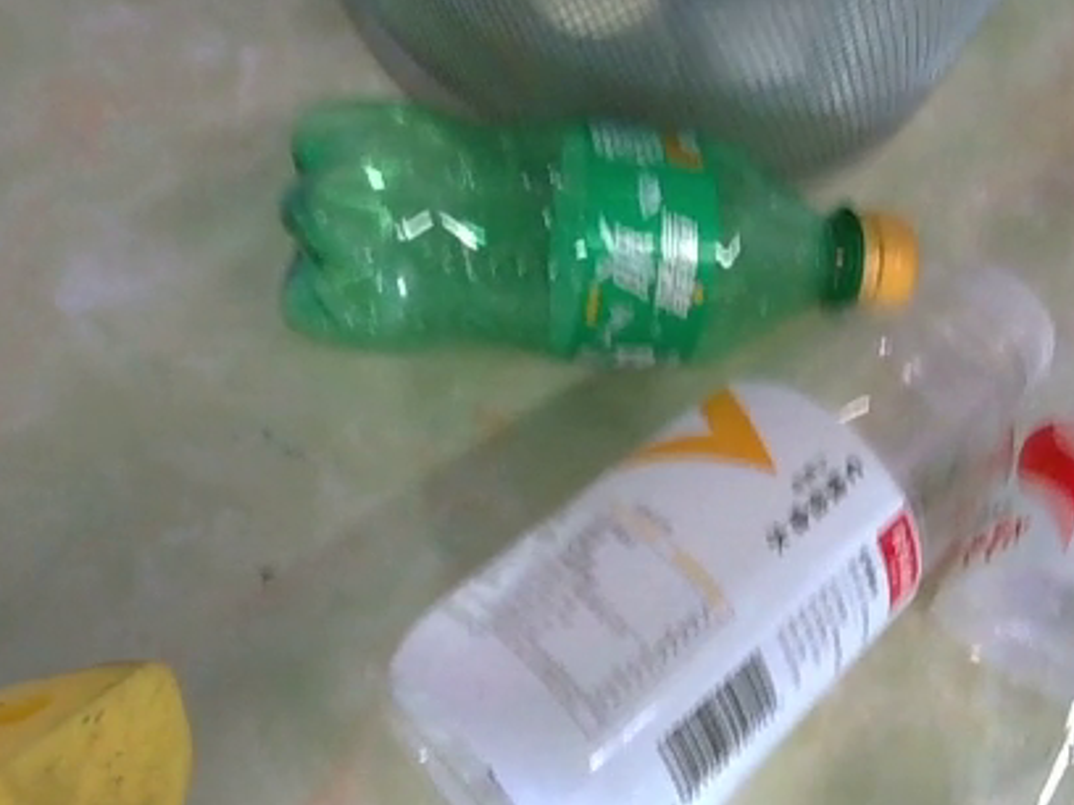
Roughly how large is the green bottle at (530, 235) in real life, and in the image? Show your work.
True size ≈ 16.0 cm
Edge pixels: (284, 218), (917, 263)
Apparent size = √((917 - 284)² + (263 - 218)²) = 635 px
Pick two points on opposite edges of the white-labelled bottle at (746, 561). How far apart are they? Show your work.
True size ≈ 6.1 cm
Edge pixels: (637, 452), (849, 665)
Apparent size = √((849 - 637)² + (665 - 452)²) = 301 px
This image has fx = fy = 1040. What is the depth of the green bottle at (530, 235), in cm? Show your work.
Distance = focal length × true size / apparent size = 1040 × 16.0 / 635 = 26.2 cm
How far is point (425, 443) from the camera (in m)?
0.27
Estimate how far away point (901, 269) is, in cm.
27.5
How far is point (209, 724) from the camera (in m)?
0.22
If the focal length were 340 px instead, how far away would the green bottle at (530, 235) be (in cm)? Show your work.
Distance = focal length × true size / apparent size = 340 × 16.0 / 635 = 8.6 cm
